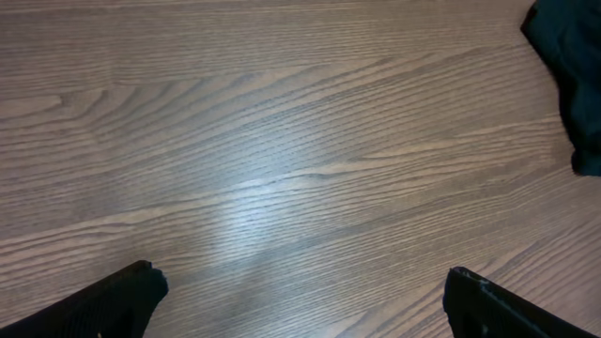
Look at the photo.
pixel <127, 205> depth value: 28.2 centimetres
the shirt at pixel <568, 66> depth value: 47.0 centimetres
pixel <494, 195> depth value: 40.2 centimetres
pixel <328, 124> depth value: 35.5 centimetres
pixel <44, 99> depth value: 28.0 centimetres
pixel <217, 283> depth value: 29.1 centimetres
